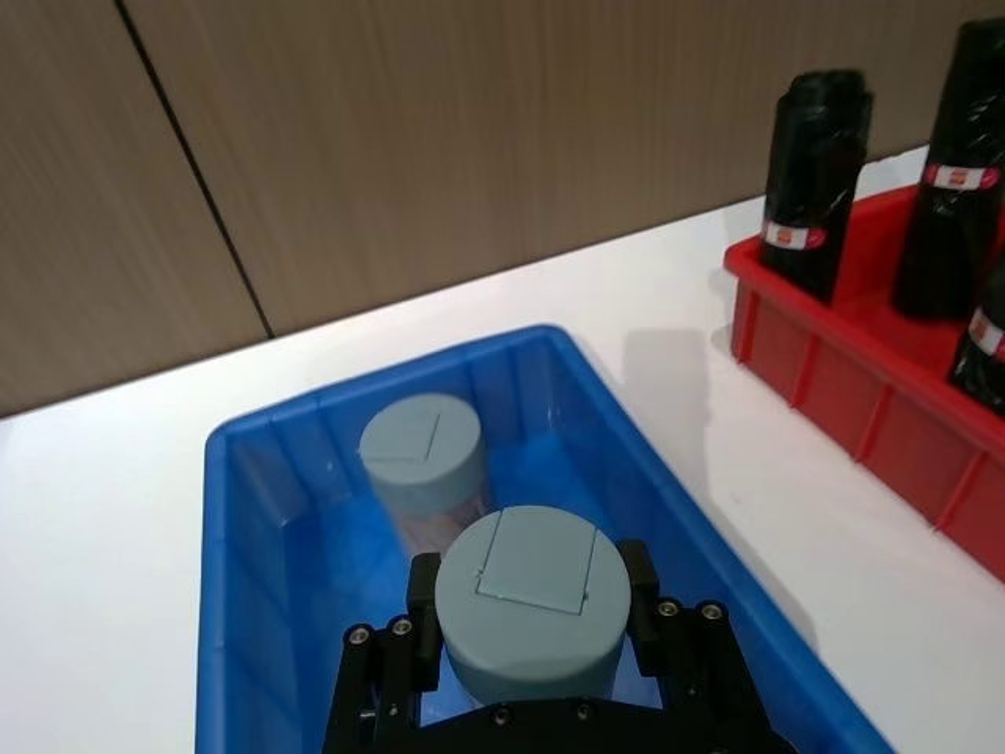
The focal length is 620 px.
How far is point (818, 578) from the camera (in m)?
0.27
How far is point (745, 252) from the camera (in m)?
0.35
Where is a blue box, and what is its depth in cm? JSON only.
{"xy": [305, 561], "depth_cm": 30.2}
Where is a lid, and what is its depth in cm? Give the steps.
Location: (420, 446)
Edge pixels: (367, 473), (481, 436)
Span in the image = sqrt((481 - 367)^2 + (473 - 436)^2) = 120 px
Physical span ≈ 4.5 cm
Depth = focal length * physical span / span in the image = 620 * 4.5 / 120 = 23.2 cm
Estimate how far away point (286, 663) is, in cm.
25.0
